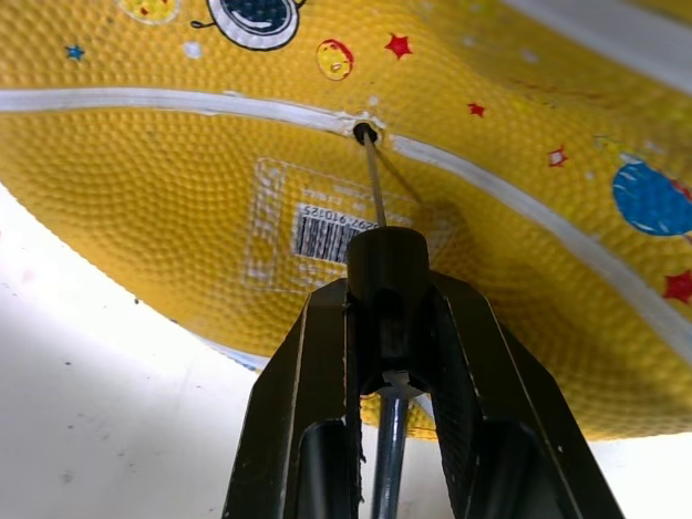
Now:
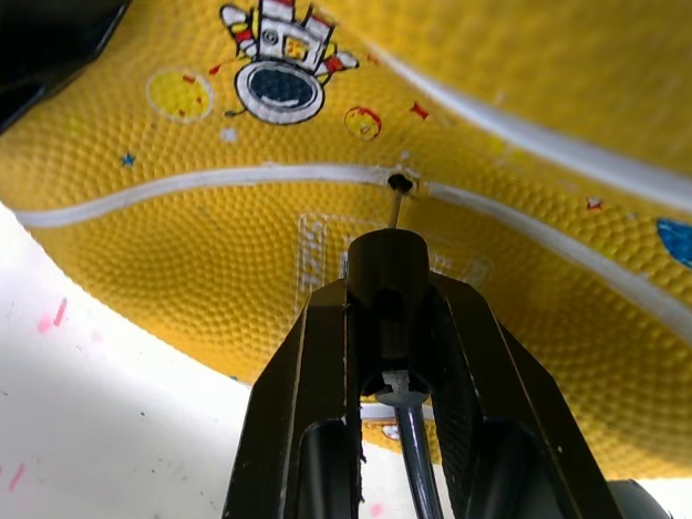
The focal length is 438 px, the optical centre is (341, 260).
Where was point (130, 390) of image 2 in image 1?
[57, 337]
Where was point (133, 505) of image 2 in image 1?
[43, 463]
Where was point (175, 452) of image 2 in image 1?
[99, 407]
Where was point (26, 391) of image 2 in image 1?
out of view
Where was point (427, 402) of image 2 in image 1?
on the gripper
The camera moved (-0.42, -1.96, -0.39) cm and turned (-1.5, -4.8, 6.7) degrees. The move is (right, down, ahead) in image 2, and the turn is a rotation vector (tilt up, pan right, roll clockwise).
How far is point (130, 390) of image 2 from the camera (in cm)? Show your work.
In image 1: (57, 337)
Lens distortion: small
With the camera's turn undone = (57, 337) rotated by (1.5, 4.8, -6.7) degrees = (117, 351)
Parallax in y = 351 - 390 = -39 px
Pixels from centre = 351 - 260 = 91 px
Depth = (focal length × move down - pixels from centre × move ahead) / parallax = (438 × (-1.96) - 91 × (-0.39)) / (-39) = (-858.48 - (-35.49)) / (-39) = -822.99 / (-39) = 21.1 cm
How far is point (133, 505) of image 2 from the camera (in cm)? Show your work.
In image 1: (43, 463)
Lens distortion: small
With the camera's turn undone = (43, 463) rotated by (1.5, 4.8, -6.7) degrees = (120, 469)
Parallax in y = 469 - 505 = -36 px
Pixels from centre = 469 - 260 = 209 px
Depth = (focal length × move down - pixels from centre × move ahead) / parallax = (438 × (-1.96) - 209 × (-0.39)) / (-36) = (-858.48 - (-81.51)) / (-36) = -776.97 / (-36) = 21.6 cm
